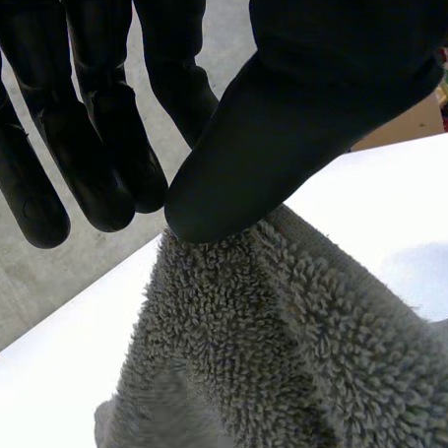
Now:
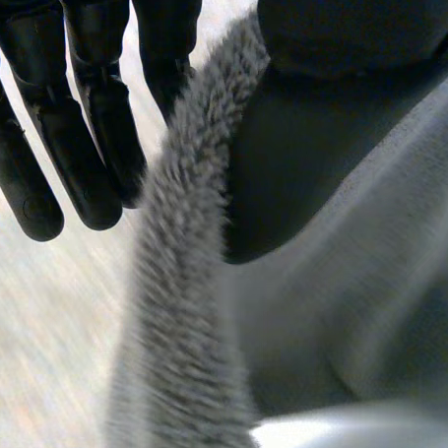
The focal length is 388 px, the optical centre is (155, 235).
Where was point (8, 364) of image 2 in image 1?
out of view
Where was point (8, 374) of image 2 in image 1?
out of view
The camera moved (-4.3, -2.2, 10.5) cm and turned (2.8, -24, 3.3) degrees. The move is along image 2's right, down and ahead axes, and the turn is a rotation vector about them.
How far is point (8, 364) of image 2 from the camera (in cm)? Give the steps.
Same point in image 1: out of view, so can't triangulate
Depth ≈ 58.8 cm
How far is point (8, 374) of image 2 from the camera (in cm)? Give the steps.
Same point in image 1: out of view, so can't triangulate
Depth ≈ 58.7 cm
